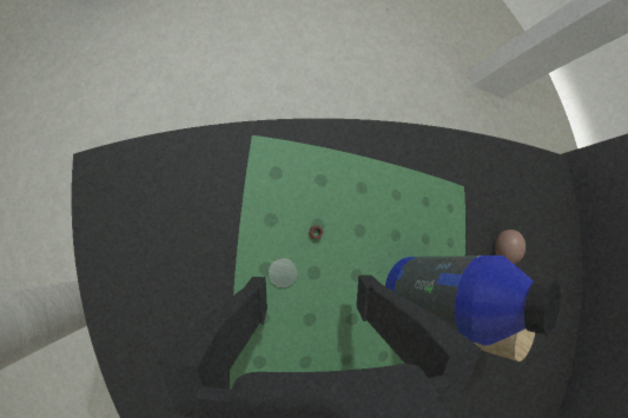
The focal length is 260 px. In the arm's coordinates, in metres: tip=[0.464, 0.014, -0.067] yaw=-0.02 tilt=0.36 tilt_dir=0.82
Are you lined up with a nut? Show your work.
Nut: at (319, 232)
Spot straight below the gripper: (302, 287)
Gap right in the picture ≈ 0.013 m
Gap up in the picture ≈ 0.042 m
Picture right, in the arm's axes = (cos(yaw), sin(yaw)) = (cos(-0.02), sin(-0.02)) = (1.000, -0.020)
Picture up, in the arm's axes = (-sin(yaw), cos(yaw)) = (0.020, 1.000)
Move = gap right × picture right + gap up × picture up = 0.013 × (1.000, -0.020) + 0.042 × (0.020, 1.000) = (0.014, 0.042) m
Goal = tip + move = (0.464, 0.014) + (0.014, 0.042) = (0.478, 0.056) m
Distance to move = √(0.014² + 0.042²) = 0.044 m
Lined up (within 0.02 m)? 0.044 ≥ 0.02, so no
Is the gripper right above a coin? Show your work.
Coin: at (283, 272)
Spot straight below the gripper: (302, 287)
Gap right in the picture ≈ -0.015 m
Gap up in the picture ≈ 0.013 m
Picture right, in the arm's axes = (cos(yaw), sin(yaw)) = (cos(-0.02), sin(-0.02)) = (1.000, -0.020)
Picture up, in the arm's axes = (-sin(yaw), cos(yaw)) = (0.020, 1.000)
Move = gap right × picture right + gap up × picture up = -0.015 × (1.000, -0.020) + 0.013 × (0.020, 1.000) = (-0.015, 0.013) m
Goal = tip + move = (0.464, 0.014) + (-0.015, 0.013) = (0.449, 0.027) m
Distance to move = √((-0.015)² + 0.013²) = 0.01985 m
Lined up (within 0.02 m)? 0.01985 < 0.02, so yes
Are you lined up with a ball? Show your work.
Ball: at (510, 245)
Spot straight below the gripper: (302, 287)
Gap right in the picture ≈ 0.240 m
Gap up in the picture ≈ 0.028 m
Picture right, in the arm's axes = (cos(yaw), sin(yaw)) = (cos(-0.02), sin(-0.02)) = (1.000, -0.020)
Picture up, in the arm's axes = (-sin(yaw), cos(yaw)) = (0.020, 1.000)
Move = gap right × picture right + gap up × picture up = 0.240 × (1.000, -0.020) + 0.028 × (0.020, 1.000) = (0.241, 0.023) m
Goal = tip + move = (0.464, 0.014) + (0.241, 0.023) = (0.705, 0.037) m
Distance to move = √(0.241² + 0.023²) = 0.242 m
Lined up (within 0.02 m)? 0.242 ≥ 0.02, so no
